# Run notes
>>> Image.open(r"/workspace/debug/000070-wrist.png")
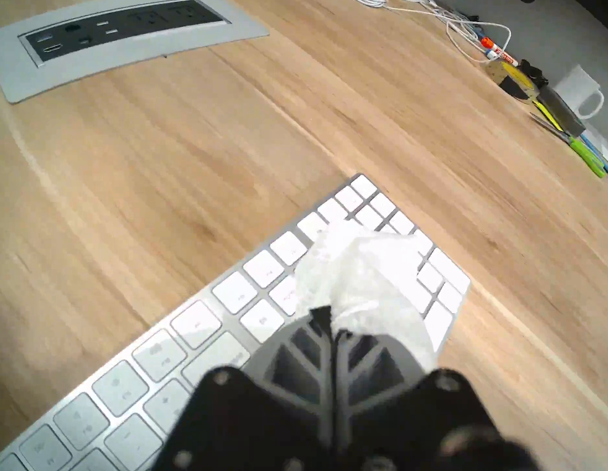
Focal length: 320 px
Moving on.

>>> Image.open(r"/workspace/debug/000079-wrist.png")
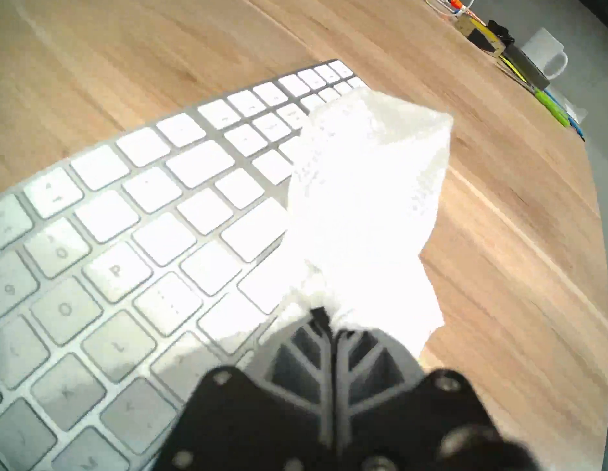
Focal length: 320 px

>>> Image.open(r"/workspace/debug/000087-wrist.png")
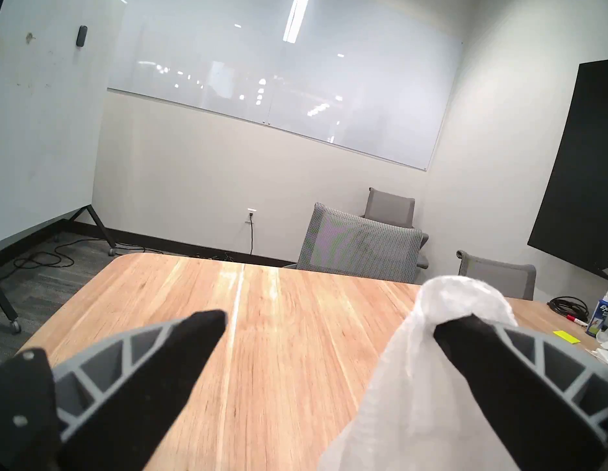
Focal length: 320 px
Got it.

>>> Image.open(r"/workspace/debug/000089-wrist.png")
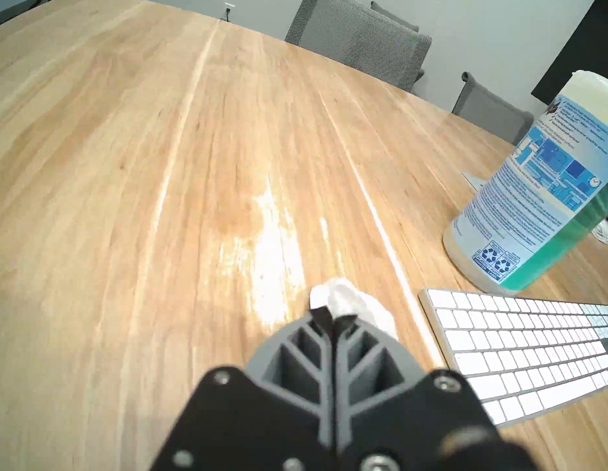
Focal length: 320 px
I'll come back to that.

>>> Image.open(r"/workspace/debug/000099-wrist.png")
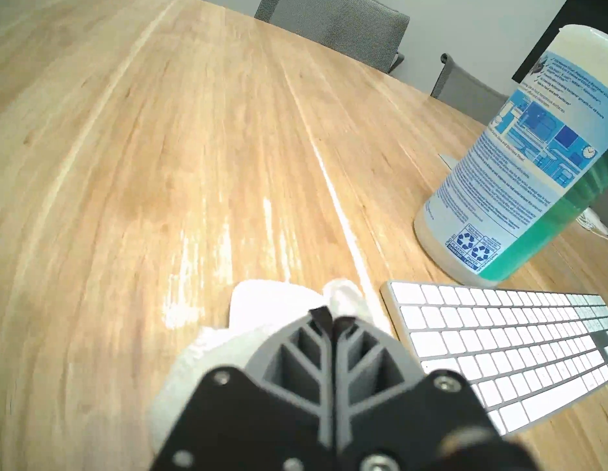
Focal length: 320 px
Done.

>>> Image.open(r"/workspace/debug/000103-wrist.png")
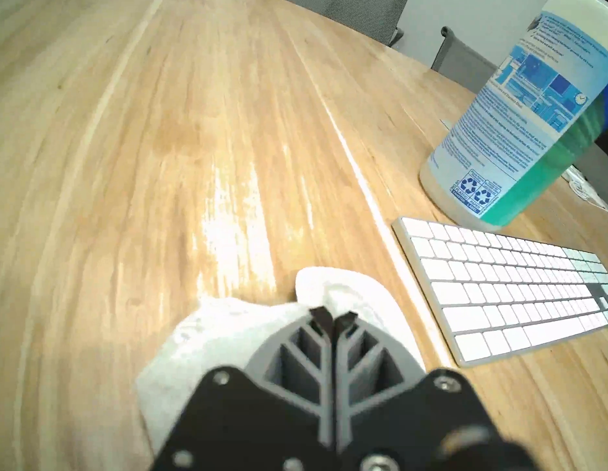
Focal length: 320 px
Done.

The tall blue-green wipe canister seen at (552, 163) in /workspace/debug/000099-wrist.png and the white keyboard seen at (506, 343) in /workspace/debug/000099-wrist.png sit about 14 centimeters from each other.
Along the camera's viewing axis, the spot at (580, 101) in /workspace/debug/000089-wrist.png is 20 centimeters out.
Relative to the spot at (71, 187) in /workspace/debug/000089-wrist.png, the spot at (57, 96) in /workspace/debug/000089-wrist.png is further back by 6 centimeters.
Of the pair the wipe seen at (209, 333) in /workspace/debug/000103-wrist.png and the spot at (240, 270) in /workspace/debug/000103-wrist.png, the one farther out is the spot at (240, 270) in /workspace/debug/000103-wrist.png.
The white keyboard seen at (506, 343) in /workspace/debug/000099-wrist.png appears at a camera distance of 22 centimeters.
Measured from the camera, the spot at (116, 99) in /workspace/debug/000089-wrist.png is 30 centimeters away.
